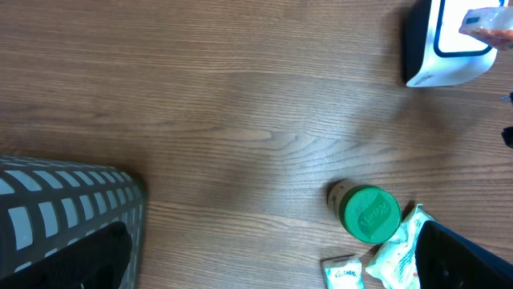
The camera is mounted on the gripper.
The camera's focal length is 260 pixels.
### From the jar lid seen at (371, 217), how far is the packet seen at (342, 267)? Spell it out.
one hundred two millimetres

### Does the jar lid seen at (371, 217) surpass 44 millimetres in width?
yes

